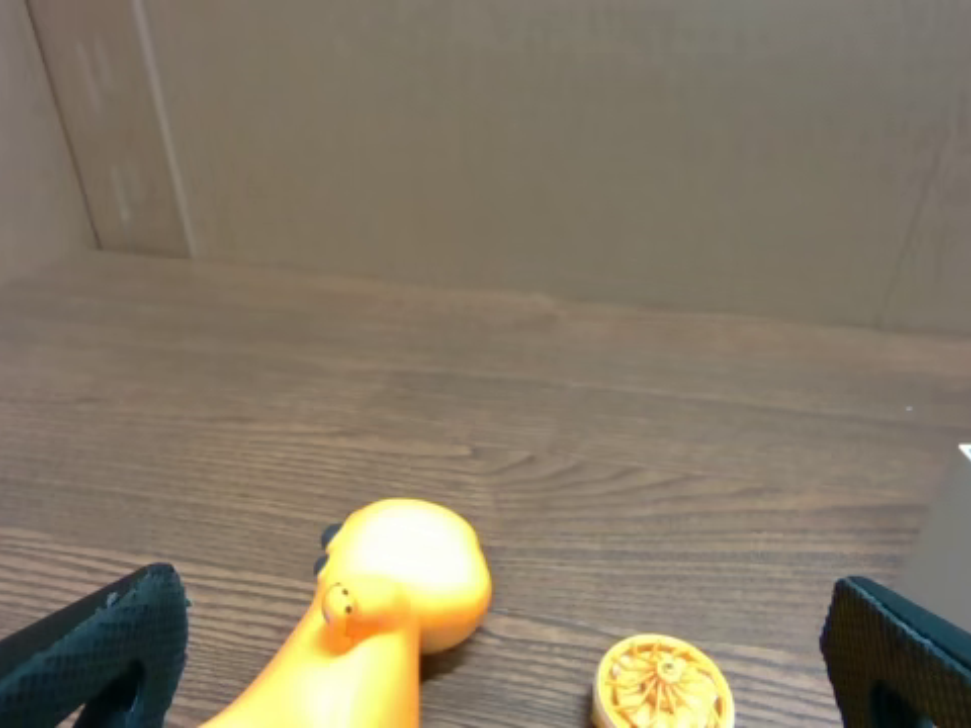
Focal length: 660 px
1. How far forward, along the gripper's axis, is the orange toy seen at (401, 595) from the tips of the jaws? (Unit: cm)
10.1 cm.
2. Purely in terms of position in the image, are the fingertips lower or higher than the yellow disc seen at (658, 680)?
In the image, the fingertips appear higher than the yellow disc seen at (658, 680).
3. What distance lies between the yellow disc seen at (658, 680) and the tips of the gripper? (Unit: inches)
My estimate: 7.2 in.
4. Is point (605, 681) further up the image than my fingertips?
No.
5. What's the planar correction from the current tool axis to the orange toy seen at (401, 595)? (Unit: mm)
Move 38 mm to the left and 102 mm down.
